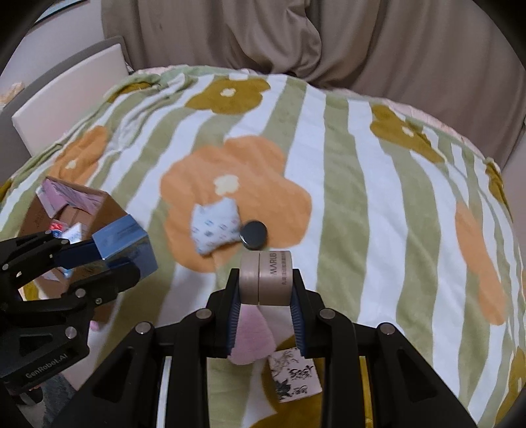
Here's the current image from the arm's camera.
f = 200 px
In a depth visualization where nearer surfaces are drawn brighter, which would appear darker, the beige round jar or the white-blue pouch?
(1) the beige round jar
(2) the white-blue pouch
2
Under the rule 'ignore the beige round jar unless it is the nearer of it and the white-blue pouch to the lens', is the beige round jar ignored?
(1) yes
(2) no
2
